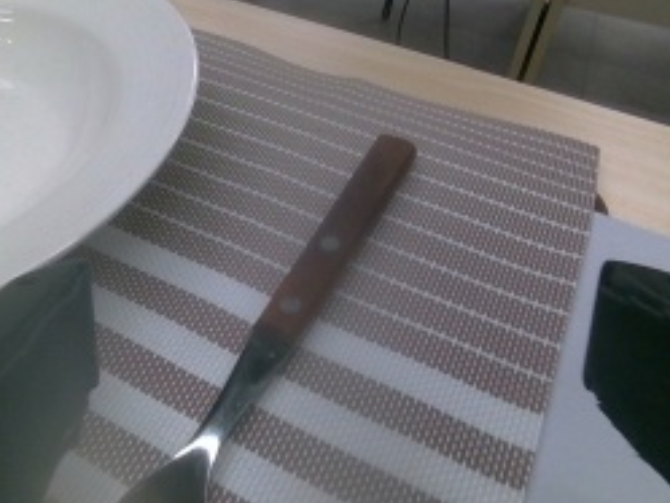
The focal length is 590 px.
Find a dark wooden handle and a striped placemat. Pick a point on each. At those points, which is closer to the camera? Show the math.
Dark wooden handle: at (361, 203), depth ≈ 19.8 cm
Striped placemat: at (378, 458), depth ≈ 15.0 cm
Comparison: 15.0 < 19.8
Closer to the camera: striped placemat
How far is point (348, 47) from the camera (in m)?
0.319
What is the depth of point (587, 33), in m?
1.516
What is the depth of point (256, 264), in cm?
19.2
